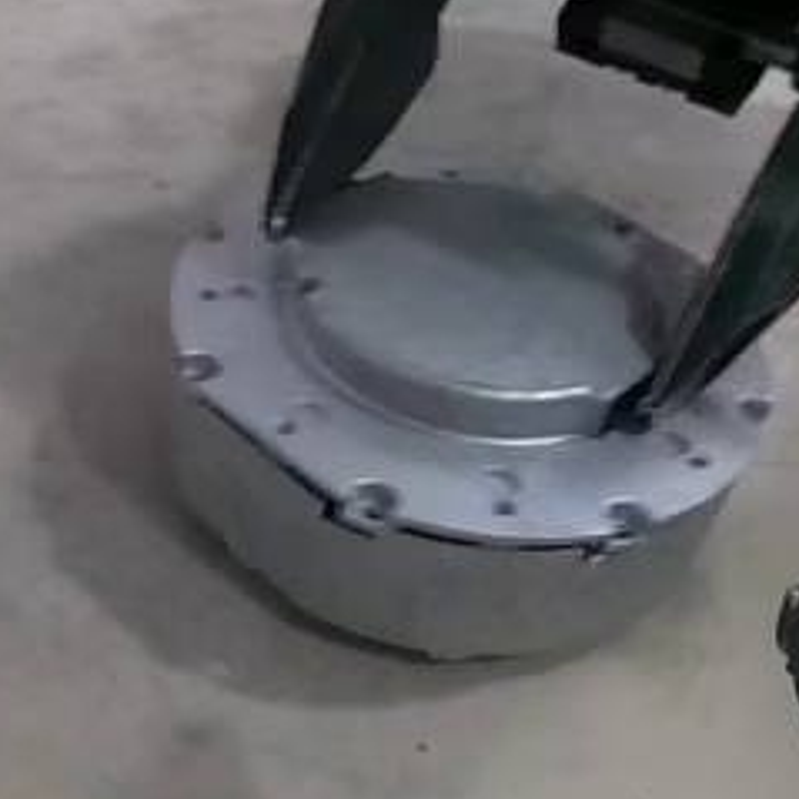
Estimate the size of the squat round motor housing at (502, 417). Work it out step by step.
Real span ≈ 8.7 cm
Endpoints: (175, 417), (767, 417)
Span in the image = 767 − 175 = 592 px
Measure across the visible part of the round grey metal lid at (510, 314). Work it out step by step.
Real span ≈ 5.4 cm
Endpoints: (294, 281), (655, 337)
Span in the image = √((655 − 294)² + (337 − 281)²) = 365 px
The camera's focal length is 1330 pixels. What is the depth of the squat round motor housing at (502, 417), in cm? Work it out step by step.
Depth = focal length × real span ÷ span in the image = 1330 × 8.7 ÷ 592 = 19.5 cm
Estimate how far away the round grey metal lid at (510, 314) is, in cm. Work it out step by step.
Depth = focal length × real span ÷ span in the image = 1330 × 5.4 ÷ 365 = 19.7 cm
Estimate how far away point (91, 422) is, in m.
0.228
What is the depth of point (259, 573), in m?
0.208
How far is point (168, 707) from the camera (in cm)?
19.1
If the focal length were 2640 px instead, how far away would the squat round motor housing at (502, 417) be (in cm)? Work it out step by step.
Depth = focal length × real span ÷ span in the image = 2640 × 8.7 ÷ 592 = 38.8 cm
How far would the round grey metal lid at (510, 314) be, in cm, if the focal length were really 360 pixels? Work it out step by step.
Depth = focal length × real span ÷ span in the image = 360 × 5.4 ÷ 365 = 5.3 cm
